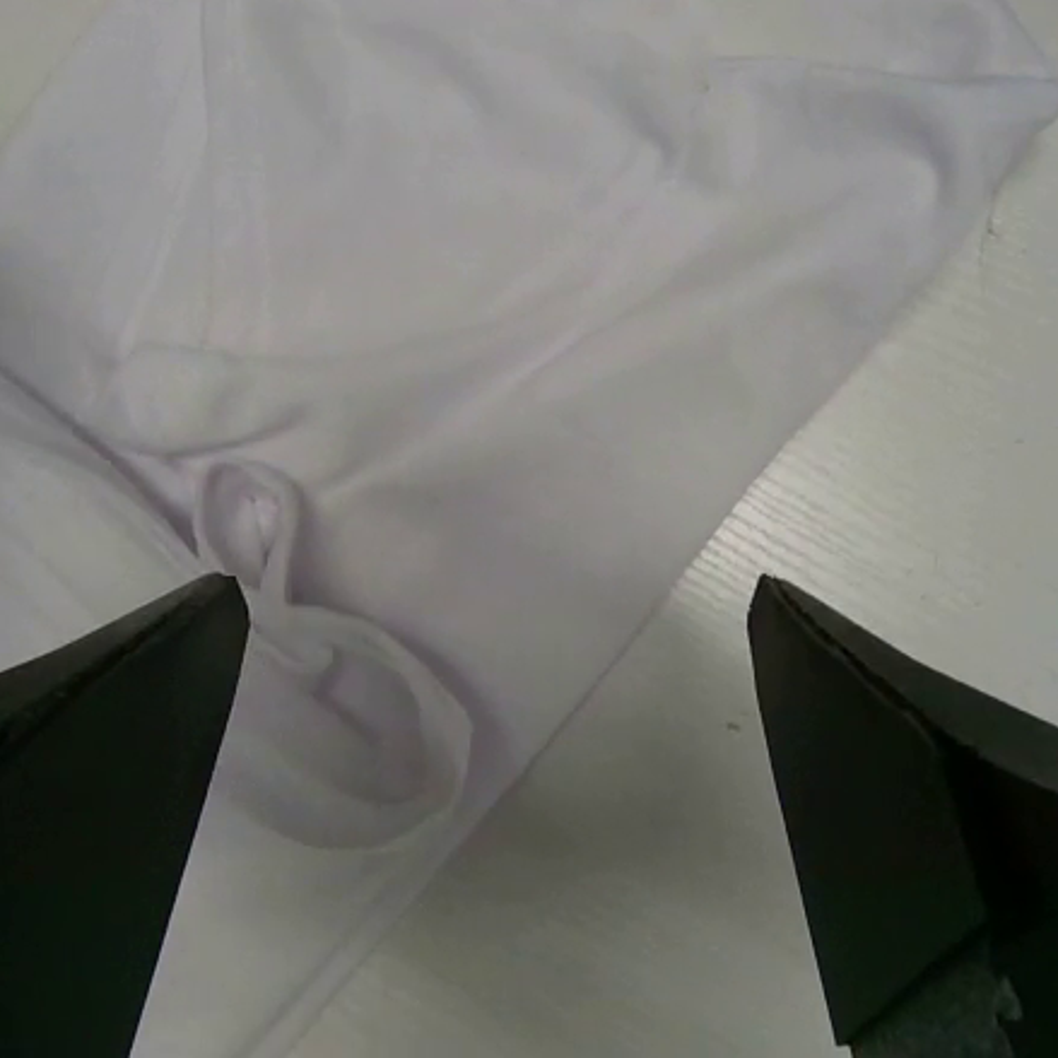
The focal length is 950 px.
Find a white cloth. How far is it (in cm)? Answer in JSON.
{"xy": [451, 227], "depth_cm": 25.4}
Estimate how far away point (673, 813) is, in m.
0.241
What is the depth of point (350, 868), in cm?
24.5
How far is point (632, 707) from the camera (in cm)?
24.3
